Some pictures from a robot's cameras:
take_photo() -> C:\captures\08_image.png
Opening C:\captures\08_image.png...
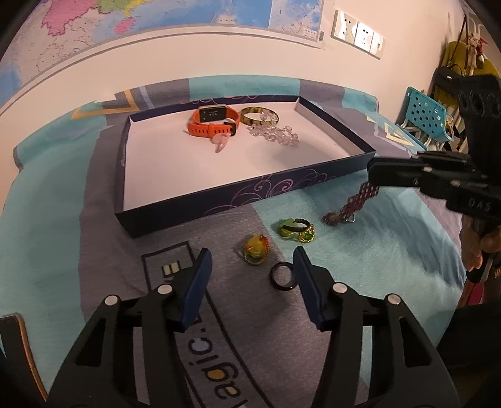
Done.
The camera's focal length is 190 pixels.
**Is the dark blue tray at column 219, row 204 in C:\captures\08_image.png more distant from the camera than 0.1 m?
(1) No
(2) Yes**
2

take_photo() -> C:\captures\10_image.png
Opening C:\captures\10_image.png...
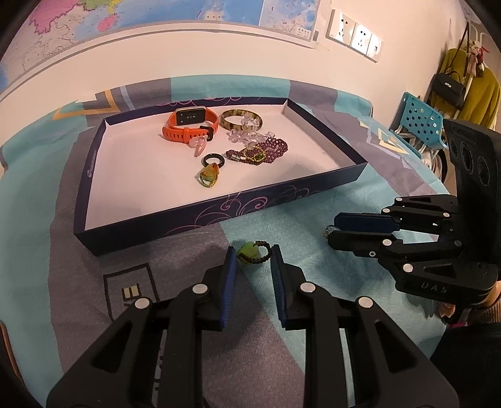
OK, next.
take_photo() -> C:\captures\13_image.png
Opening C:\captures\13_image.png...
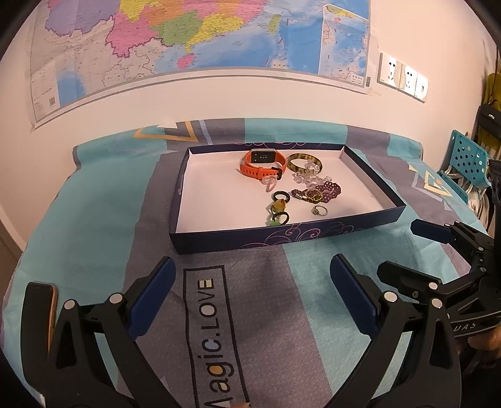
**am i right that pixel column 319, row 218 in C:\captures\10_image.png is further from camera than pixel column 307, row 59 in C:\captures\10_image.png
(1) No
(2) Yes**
1

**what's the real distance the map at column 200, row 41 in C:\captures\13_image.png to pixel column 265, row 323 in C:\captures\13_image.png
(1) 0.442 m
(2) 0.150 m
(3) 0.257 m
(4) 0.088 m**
1

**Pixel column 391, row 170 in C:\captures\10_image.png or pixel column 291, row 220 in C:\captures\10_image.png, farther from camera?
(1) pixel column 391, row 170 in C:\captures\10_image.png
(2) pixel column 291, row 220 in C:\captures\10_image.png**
1

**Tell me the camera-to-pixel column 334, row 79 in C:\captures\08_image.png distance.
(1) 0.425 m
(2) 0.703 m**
1

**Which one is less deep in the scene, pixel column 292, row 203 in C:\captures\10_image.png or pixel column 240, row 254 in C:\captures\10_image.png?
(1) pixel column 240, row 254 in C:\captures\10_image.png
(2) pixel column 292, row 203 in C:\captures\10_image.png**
1

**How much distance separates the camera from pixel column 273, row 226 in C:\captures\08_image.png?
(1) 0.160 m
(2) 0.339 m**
1

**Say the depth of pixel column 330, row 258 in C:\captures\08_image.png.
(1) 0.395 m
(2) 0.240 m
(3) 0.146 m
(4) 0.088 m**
3

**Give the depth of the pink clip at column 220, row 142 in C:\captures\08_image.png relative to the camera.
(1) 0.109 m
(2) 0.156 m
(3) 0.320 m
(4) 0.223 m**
4

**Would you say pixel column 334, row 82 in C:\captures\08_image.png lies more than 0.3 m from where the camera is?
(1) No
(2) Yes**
2

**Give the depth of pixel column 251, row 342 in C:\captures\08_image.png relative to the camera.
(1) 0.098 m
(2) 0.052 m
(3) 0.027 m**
1

